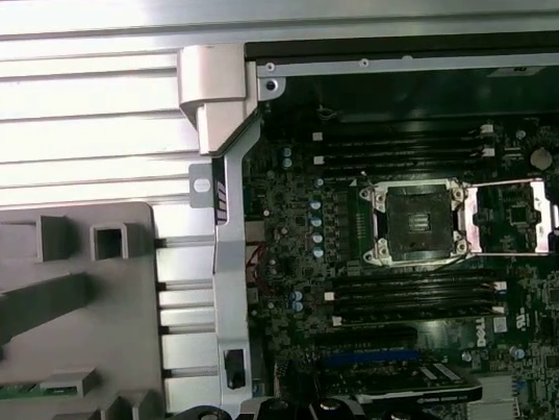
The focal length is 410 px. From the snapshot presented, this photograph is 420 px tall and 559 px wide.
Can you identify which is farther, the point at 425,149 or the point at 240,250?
the point at 425,149

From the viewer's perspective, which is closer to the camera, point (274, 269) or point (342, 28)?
point (274, 269)

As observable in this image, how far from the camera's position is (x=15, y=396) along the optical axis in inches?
13.27

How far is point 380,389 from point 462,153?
0.699 feet

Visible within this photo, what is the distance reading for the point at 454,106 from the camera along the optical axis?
1.090 ft

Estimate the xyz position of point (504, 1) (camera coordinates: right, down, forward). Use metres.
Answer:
(0.215, -0.199, 0.397)

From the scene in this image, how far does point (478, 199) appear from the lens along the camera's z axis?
37.0 centimetres

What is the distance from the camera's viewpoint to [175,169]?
38.1 cm

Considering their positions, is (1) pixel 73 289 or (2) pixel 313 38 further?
(2) pixel 313 38

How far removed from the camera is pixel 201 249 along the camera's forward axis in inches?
14.90

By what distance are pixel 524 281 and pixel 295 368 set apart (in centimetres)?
21.9

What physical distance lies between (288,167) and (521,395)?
11.36 inches

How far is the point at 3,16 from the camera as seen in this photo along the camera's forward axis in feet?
1.247

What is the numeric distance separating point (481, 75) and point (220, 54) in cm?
14.9

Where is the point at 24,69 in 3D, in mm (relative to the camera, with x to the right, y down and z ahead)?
(-239, -132, 379)

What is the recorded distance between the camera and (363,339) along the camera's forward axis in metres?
0.361

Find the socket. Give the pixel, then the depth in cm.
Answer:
[414, 222], 36.6 cm

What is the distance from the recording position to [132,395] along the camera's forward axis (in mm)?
361
